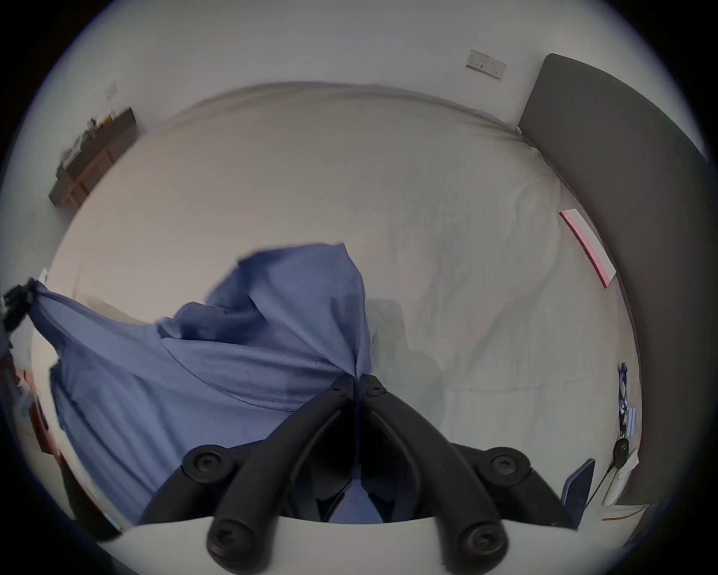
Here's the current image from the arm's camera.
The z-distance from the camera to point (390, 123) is 40.9 cm.
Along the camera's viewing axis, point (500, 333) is 19.8 cm out.
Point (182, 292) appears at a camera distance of 19.6 cm.
